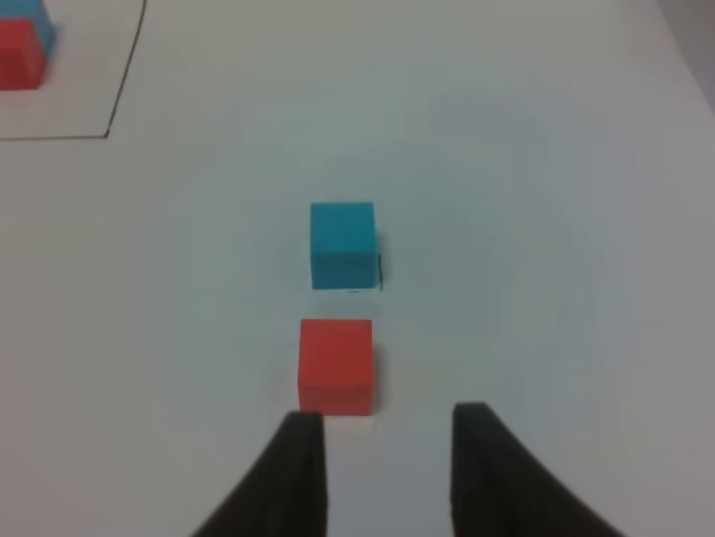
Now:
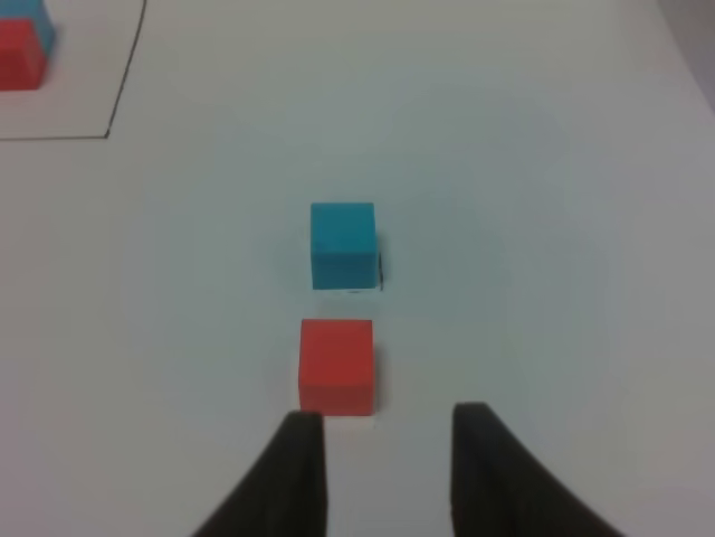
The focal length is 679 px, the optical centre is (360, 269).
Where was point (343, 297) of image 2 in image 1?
[343, 296]
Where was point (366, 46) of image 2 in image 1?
[366, 45]
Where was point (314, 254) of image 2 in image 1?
[314, 254]
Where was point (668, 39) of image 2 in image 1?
[668, 38]
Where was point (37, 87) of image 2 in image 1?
[37, 87]
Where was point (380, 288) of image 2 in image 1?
[379, 287]
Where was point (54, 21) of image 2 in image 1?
[53, 21]
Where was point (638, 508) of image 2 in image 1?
[637, 508]
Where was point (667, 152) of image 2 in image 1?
[666, 152]
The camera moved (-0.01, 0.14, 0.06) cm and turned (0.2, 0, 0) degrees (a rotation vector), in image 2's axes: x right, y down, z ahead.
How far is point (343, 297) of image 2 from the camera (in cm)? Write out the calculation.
Same point in image 1: (343, 296)
Lens distortion: small
Without the rotation = (343, 296) rotated by (-0.2, 0, 0) degrees = (343, 298)
Disparity in y = 298 − 297 = 1 px, too small to triangulate
Depth by eye ≈ 43.4 cm
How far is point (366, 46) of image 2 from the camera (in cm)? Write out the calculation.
Same point in image 1: (366, 45)
Lens distortion: small
Without the rotation = (366, 45) rotated by (-0.2, 0, 0) degrees = (366, 48)
Disparity in y = 48 − 46 = 2 px, too small to triangulate
Depth by eye ≈ 60.4 cm
